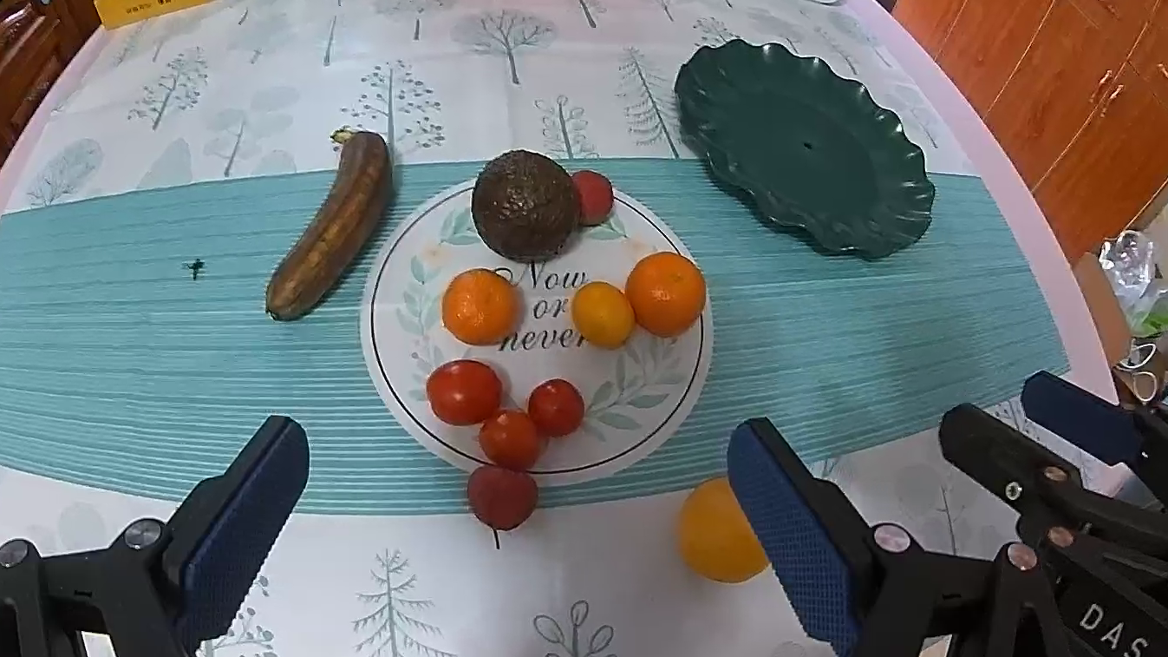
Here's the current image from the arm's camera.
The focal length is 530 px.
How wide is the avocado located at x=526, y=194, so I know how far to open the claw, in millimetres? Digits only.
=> 58
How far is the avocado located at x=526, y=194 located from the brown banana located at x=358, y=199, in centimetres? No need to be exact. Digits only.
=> 10
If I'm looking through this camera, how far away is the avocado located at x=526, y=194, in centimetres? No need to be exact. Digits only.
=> 28
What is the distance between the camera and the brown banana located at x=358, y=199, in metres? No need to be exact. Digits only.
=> 0.30
